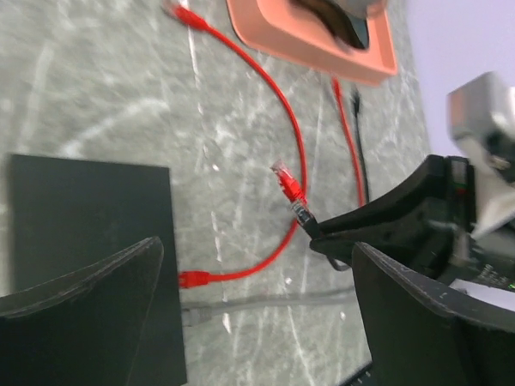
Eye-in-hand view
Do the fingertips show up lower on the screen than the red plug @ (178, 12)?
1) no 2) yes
2)
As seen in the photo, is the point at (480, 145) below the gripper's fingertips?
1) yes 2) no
2)
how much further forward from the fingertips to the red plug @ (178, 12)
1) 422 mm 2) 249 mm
2)
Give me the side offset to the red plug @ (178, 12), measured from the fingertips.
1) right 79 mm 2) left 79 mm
2)
